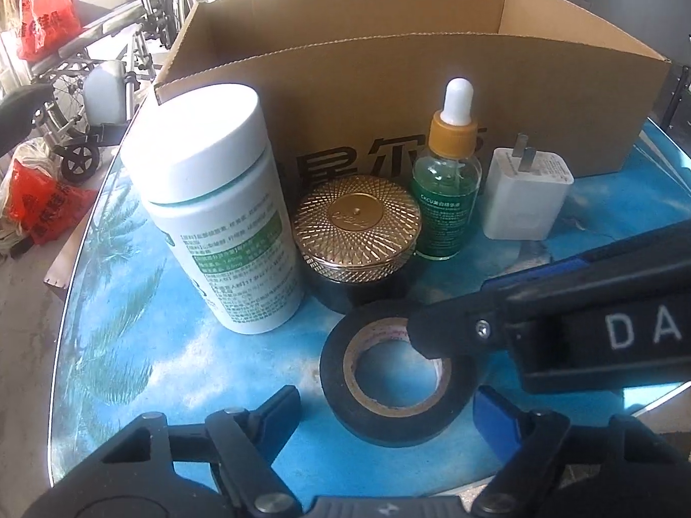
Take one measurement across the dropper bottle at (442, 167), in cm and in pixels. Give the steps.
Actual size ≈ 3.1 cm
Edge pixels: (416, 160), (481, 178)
Size in pixels = √((481 − 416)² + (178 − 160)²) = 67 px
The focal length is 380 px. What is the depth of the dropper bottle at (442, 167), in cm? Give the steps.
Depth = focal length × actual size ÷ size in pixels = 380 × 3.1 ÷ 67 = 17.6 cm
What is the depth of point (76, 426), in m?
0.142
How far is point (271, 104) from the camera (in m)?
0.138
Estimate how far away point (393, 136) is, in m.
0.174
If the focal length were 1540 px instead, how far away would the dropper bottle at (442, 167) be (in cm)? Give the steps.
Depth = focal length × actual size ÷ size in pixels = 1540 × 3.1 ÷ 67 = 71.3 cm
